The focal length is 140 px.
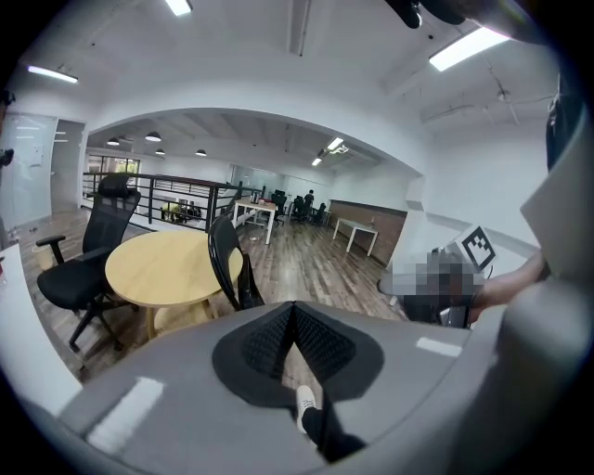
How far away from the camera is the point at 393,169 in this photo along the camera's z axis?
3.08m

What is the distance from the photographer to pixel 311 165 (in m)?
5.83

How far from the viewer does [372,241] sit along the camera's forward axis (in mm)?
3584

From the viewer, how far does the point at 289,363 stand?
0.81 meters

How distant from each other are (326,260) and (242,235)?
185.2 centimetres

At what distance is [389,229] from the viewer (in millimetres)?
3101

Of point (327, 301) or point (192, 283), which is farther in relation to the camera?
point (327, 301)

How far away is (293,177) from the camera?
231.24 inches

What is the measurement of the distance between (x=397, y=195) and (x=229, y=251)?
12.456 ft

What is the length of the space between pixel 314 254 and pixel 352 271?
0.83m

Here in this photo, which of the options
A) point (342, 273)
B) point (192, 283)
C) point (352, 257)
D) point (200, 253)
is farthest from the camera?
point (352, 257)

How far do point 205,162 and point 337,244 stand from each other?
6.38 meters

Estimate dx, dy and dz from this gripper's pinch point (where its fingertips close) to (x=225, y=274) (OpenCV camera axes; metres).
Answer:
(-0.208, 0.065, 0.270)

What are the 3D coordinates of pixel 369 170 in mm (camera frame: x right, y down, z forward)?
(2600, -2168, 4146)

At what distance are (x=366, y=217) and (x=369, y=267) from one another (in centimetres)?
189.4

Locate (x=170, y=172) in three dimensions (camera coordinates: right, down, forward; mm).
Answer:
(-5785, -2934, 5011)

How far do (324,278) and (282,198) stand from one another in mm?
3119

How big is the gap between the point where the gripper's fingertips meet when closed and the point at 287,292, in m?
1.55

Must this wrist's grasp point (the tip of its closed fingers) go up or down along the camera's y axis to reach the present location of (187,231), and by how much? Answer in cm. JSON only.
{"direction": "up", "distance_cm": 7.0}

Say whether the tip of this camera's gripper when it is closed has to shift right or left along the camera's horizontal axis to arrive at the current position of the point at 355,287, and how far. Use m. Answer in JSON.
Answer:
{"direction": "right", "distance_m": 0.960}

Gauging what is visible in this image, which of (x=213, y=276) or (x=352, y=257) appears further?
(x=352, y=257)

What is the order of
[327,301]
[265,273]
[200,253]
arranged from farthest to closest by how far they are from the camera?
[265,273]
[327,301]
[200,253]

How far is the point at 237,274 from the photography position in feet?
1.72

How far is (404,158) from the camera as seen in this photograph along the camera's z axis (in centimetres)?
187.5

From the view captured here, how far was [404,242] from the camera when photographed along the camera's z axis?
2.43m

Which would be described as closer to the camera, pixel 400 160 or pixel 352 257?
pixel 400 160

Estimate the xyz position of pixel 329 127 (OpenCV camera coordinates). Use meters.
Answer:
(0.533, -1.541, 1.696)
